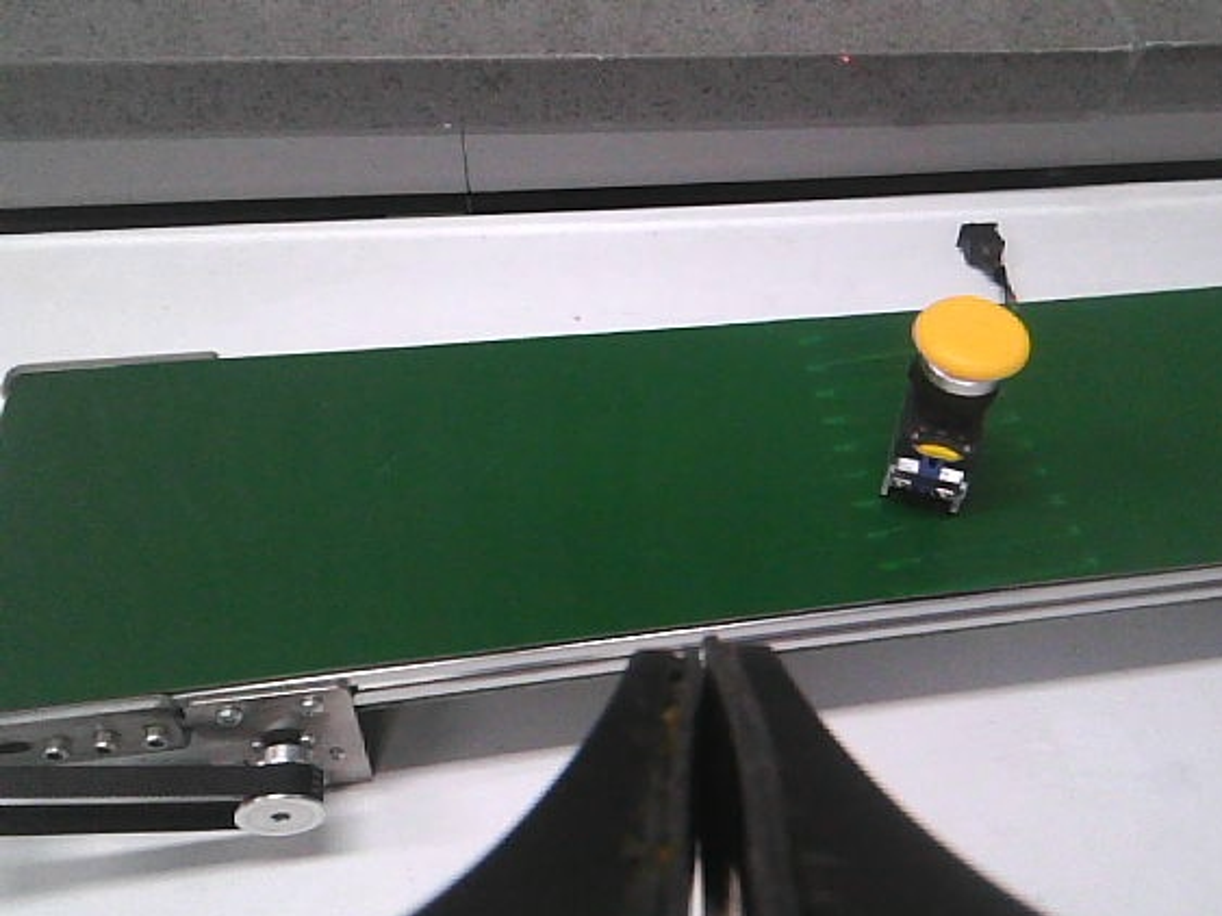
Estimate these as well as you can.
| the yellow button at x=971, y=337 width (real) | 1.4 in |
